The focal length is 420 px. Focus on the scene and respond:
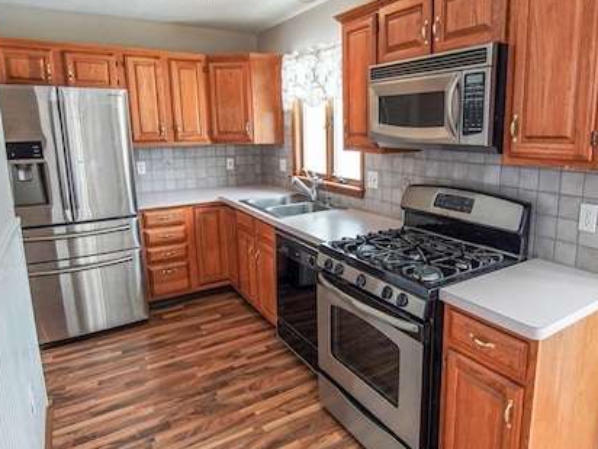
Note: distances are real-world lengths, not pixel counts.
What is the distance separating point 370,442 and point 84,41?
384 cm

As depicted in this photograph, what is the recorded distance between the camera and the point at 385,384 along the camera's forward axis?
1890mm

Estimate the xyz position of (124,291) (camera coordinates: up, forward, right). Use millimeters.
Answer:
(-503, 3483, -1309)

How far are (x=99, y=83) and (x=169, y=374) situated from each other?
2386mm

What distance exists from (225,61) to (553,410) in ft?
12.1

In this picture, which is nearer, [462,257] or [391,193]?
[462,257]

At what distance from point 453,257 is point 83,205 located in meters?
2.62

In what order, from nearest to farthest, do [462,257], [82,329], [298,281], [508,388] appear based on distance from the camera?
[508,388] → [462,257] → [298,281] → [82,329]

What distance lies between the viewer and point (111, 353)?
319 centimetres

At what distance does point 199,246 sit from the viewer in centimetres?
387

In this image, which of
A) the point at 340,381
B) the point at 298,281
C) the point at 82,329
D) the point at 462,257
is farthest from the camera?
the point at 82,329

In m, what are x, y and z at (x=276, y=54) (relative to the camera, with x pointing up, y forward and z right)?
(1.60, 4.00, -0.19)

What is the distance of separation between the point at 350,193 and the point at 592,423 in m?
2.06

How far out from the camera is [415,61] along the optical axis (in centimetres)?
193

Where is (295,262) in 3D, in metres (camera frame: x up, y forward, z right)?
(-0.23, 2.66, -0.01)

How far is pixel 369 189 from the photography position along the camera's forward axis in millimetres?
3020

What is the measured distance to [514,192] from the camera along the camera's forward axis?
1942 millimetres

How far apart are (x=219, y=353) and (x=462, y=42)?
2451 mm

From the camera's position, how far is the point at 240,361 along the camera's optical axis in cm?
294

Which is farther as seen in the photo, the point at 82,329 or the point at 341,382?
the point at 82,329

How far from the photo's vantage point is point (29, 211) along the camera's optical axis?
3.11m

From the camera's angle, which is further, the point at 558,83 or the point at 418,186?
the point at 418,186

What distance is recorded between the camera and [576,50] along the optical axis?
1360 mm
